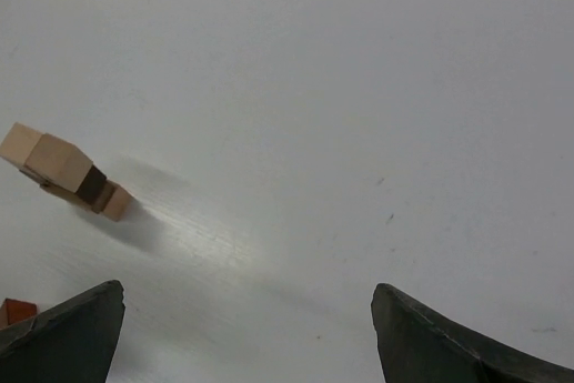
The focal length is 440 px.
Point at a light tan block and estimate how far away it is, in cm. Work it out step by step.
Pixel: (121, 199)
Endpoints: (110, 218), (123, 190)
Apparent size = √((123 − 110)² + (218 − 190)²) = 31 px
Real size ≈ 2.9 cm
Depth = focal length × real size / apparent size = 440 × 2.9 / 31 = 41.2 cm
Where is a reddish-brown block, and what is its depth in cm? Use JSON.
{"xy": [12, 312], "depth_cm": 37.4}
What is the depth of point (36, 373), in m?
0.09
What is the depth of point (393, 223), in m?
0.39
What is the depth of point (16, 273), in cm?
42.0
